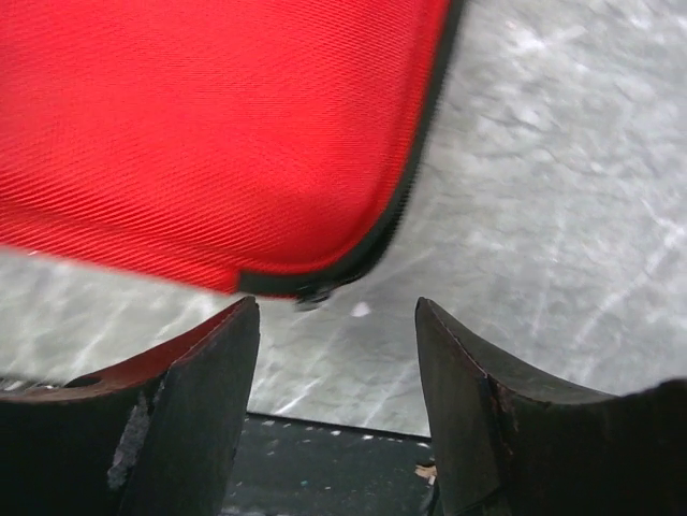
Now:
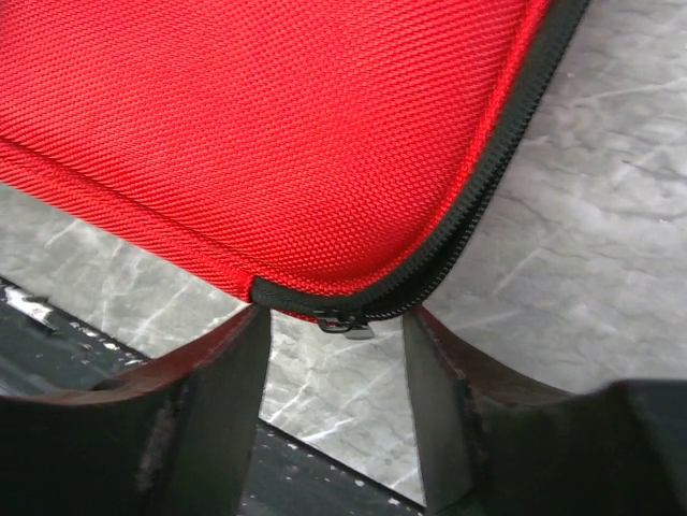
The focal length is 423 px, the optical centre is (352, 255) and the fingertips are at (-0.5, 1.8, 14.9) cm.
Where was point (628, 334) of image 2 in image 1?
[510, 247]
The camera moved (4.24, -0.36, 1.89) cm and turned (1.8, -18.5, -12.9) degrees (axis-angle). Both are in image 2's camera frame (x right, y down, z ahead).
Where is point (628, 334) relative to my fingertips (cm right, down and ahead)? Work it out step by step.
Match in image 1: (510, 247)
Lens distortion: small
With the camera's turn undone = (510, 247) rotated by (-1.8, 18.5, 12.9) degrees = (689, 320)
Shift in x = 689 - 628 = 61 px
Pixels from centre = 689 - 352 = 337 px
Depth = (focal length × move right - pixels from centre × move ahead) / shift = (423 × 4.24 - 337 × 1.89) / 61 = (1793.52 - 636.93) / 61 = 1156.59 / 61 = 19.0 cm
Right of the camera ≈ 12.6 cm
Down from the camera ≈ 3.6 cm
From the fingertips = (right, down, depth) - fingertips = (12.6, 3.6, 19.0) - (-0.5, 1.8, 14.9) = (13.1, 1.8, 4.1) cm
Would closing now pinch that exact spot? no
